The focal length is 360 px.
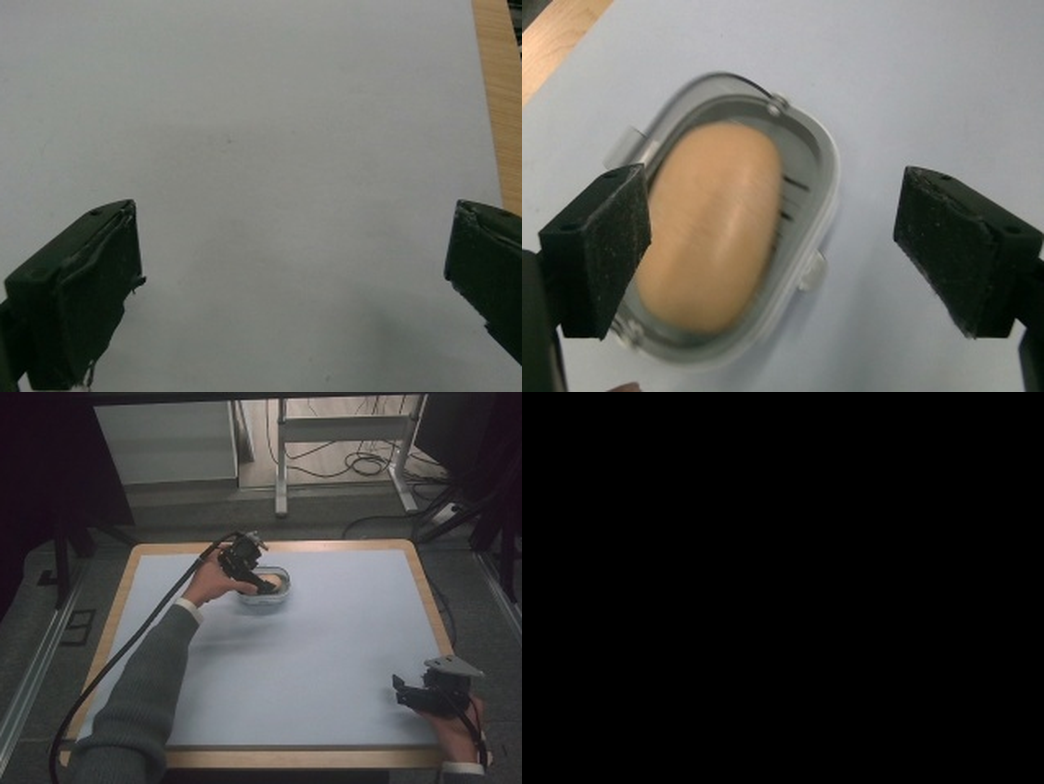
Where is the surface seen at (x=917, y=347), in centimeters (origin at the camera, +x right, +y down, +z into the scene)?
(6.9, 7.8, 18.9)

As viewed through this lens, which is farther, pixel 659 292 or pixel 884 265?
pixel 884 265

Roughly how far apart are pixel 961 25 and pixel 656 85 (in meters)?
0.203

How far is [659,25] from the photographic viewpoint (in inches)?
9.25

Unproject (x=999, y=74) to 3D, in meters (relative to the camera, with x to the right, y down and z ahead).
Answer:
(0.135, -0.076, 0.235)

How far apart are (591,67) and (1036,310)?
0.836 ft

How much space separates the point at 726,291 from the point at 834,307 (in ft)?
0.219

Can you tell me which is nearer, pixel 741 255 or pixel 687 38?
pixel 741 255

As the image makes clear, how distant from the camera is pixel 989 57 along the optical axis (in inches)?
9.34

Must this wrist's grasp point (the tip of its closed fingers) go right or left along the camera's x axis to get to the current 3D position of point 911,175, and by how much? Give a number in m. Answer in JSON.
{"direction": "right", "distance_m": 0.042}

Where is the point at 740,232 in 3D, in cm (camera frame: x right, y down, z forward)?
(-2.0, 1.7, 15.8)

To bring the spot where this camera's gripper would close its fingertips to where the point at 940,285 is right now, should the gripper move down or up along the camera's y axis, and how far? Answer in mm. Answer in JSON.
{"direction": "down", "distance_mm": 27}

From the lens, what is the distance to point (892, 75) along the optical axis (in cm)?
23.1

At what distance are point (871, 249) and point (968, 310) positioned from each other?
0.118 meters

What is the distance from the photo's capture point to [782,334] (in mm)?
186

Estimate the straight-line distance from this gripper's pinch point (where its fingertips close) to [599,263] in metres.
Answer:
0.052

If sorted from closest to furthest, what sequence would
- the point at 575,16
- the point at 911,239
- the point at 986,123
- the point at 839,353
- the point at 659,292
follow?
the point at 911,239 < the point at 659,292 < the point at 839,353 < the point at 986,123 < the point at 575,16

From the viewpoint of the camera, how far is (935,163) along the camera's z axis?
21.7 centimetres

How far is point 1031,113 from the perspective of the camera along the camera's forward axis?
0.750 ft

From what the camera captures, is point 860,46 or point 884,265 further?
point 860,46

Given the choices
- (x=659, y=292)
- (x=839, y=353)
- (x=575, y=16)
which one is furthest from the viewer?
(x=575, y=16)

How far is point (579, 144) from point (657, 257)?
107mm

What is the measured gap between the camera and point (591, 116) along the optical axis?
0.700 feet

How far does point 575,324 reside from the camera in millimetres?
72

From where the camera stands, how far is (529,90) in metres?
0.236

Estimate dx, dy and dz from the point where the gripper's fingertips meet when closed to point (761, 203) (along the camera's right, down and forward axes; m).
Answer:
(-0.005, 0.008, 0.059)

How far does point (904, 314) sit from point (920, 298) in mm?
13
